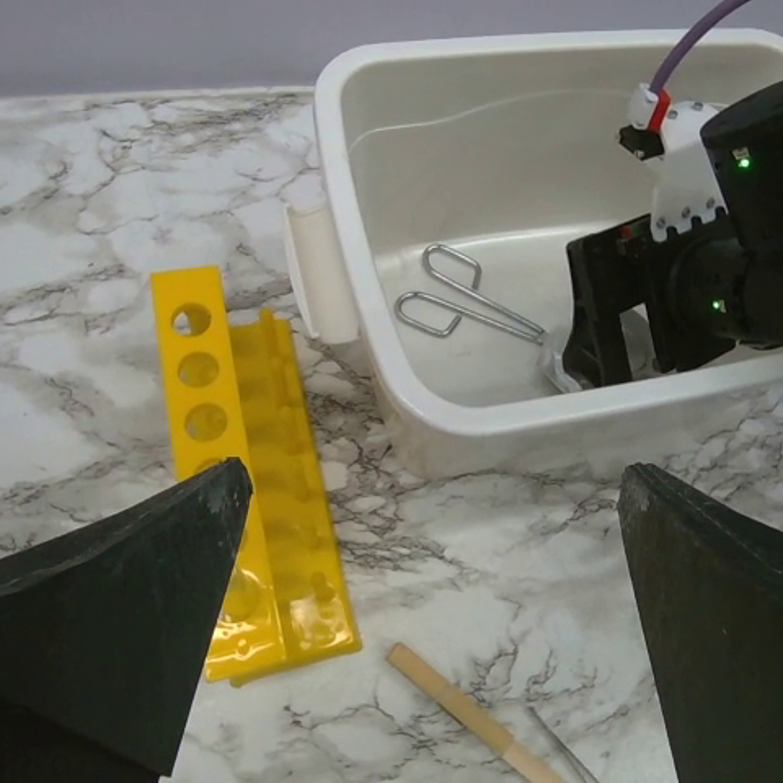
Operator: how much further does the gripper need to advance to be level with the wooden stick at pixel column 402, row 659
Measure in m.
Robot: Approximately 0.047 metres.
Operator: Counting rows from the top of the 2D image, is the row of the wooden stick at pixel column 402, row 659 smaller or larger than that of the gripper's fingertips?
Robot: The row number is larger for the wooden stick at pixel column 402, row 659.
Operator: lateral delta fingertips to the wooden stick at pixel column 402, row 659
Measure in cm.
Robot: 3.1 centimetres to the left to line up with the wooden stick at pixel column 402, row 659.
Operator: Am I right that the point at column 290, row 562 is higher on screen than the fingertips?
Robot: No.
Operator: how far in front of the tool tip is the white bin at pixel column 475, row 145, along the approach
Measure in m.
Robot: The white bin at pixel column 475, row 145: 0.325 metres.
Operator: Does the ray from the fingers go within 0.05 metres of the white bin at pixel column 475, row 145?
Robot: no
